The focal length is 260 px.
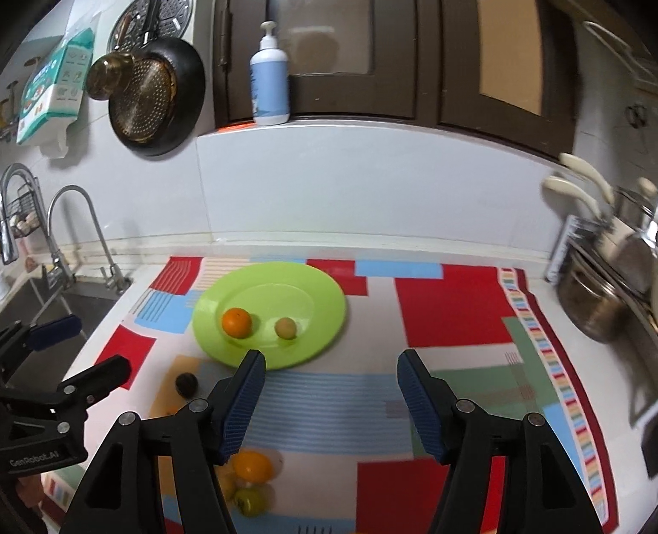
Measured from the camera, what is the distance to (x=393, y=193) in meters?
0.41

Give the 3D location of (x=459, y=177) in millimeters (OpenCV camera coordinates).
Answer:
(213, -150, 377)

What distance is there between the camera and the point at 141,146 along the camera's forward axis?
336mm

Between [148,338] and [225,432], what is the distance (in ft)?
1.15

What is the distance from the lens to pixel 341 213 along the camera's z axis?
431 mm

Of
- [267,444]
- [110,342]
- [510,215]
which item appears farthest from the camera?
[510,215]

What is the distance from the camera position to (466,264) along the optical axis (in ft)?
1.45

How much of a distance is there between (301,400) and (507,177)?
1.535 ft

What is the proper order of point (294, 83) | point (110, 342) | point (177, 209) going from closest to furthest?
point (110, 342) → point (294, 83) → point (177, 209)

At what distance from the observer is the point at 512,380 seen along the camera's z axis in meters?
0.25

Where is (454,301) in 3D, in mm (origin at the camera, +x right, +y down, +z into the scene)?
(203, 53, 386)

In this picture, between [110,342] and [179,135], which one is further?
[179,135]

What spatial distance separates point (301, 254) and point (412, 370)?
38.0 cm

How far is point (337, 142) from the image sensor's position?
1.201 feet

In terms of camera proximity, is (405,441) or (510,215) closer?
(405,441)

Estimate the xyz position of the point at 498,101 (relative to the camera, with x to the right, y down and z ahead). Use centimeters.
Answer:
(31.1, -31.6, 34.1)

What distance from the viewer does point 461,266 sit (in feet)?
1.45

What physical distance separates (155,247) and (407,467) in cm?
57.7

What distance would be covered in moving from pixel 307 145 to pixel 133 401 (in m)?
0.43

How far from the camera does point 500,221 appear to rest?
0.41m

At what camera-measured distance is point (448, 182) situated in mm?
384

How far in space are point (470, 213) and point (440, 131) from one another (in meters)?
0.15
